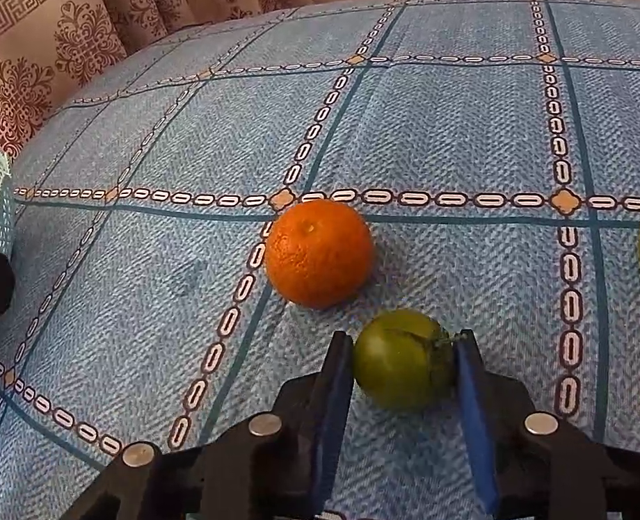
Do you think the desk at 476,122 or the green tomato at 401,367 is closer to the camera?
the green tomato

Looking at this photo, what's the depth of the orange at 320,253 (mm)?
139 mm

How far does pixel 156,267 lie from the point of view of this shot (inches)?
7.9 in

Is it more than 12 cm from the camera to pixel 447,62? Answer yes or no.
yes

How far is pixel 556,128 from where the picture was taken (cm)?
17.3 cm

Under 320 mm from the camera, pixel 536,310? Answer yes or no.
yes

